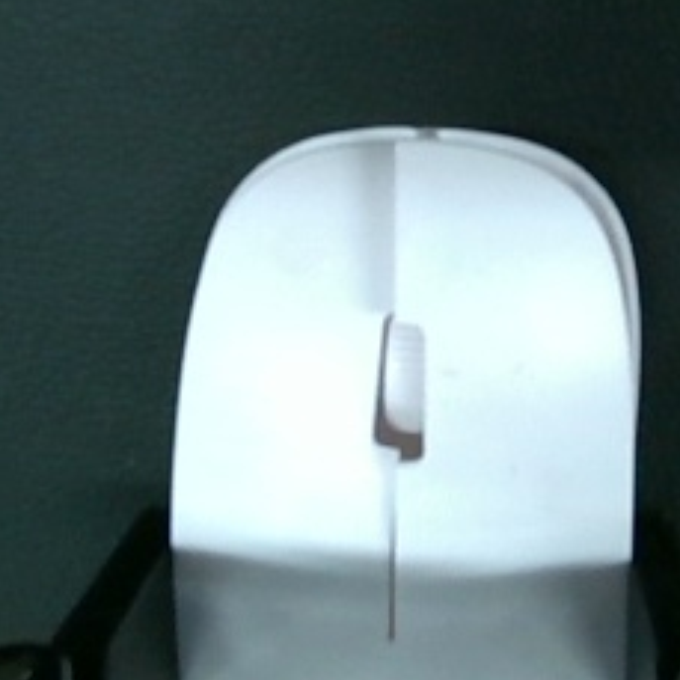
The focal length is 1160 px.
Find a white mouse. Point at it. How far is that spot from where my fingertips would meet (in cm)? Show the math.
Where the fingertips would meet: pixel (403, 608), depth ~ 16.4 cm
White mouse: pixel (411, 354), depth ~ 13.3 cm
Ahead = object depth - fingertip depth = 13.3 - 16.4 = -3.1 cm
Right of the fingertips ~ 0.3 cm
Down from the fingertips ~ -4.1 cm
Total distance = sqrt(ahead**2 + right**2 + down**2) = sqrt((-3.1)**2 + 0.3**2 + (-4.1)**2) = 5.1 cm
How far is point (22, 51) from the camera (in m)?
0.154
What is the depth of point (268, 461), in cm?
13.4
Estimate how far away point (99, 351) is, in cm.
16.0
